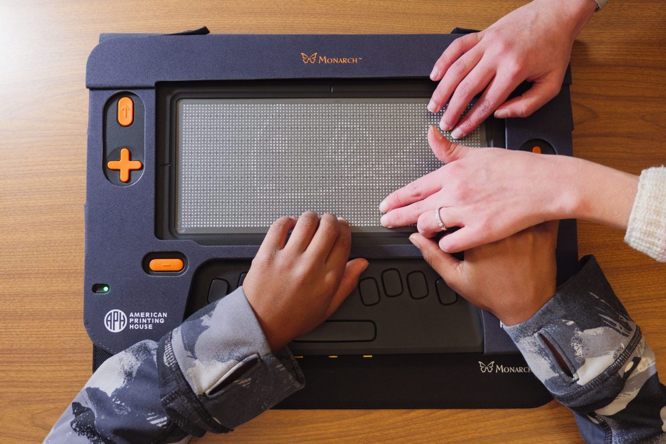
How long is the tactile dot array please?
Answer:
236 millimeters
Would the monarch device make it through a 500 millimeters-wide passage?
Answer:
Yes
What's the end-to-end length of the navy blue device frame?
Answer:
383 millimeters
The length of the black keyboard area is what?
Answer:
220 millimeters
Would a 200 millimeters slot accommodate the gray patterned jacket cuff near (580, 341) widthwise?
Answer:
Yes
